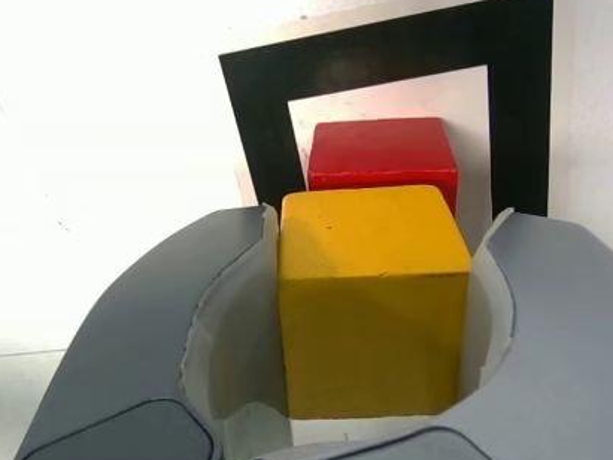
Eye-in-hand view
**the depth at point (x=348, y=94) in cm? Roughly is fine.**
19 cm.

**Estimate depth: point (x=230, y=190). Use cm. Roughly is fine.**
21 cm.

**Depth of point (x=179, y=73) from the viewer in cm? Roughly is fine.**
19 cm.

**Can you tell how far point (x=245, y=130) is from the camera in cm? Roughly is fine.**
19 cm.

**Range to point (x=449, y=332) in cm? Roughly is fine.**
11 cm.

